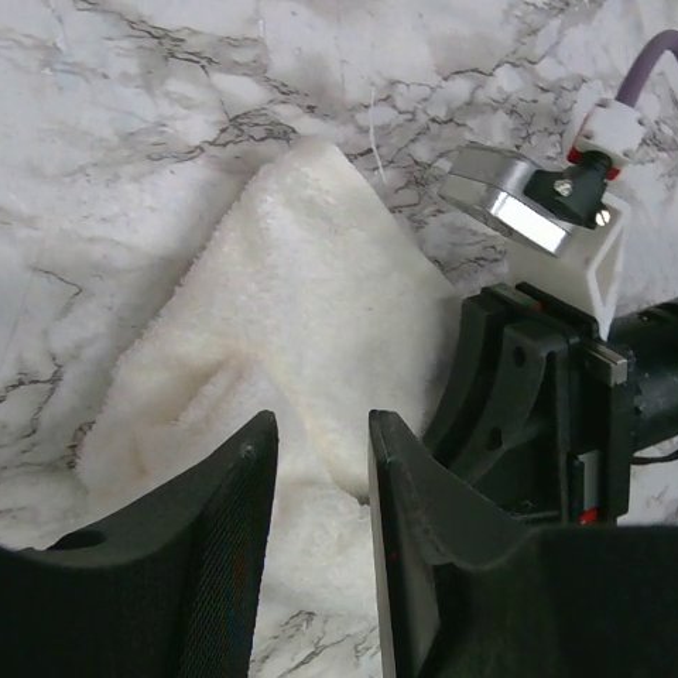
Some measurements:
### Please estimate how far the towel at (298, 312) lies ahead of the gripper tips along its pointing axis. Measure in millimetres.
71 millimetres

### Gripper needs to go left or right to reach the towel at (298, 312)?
left

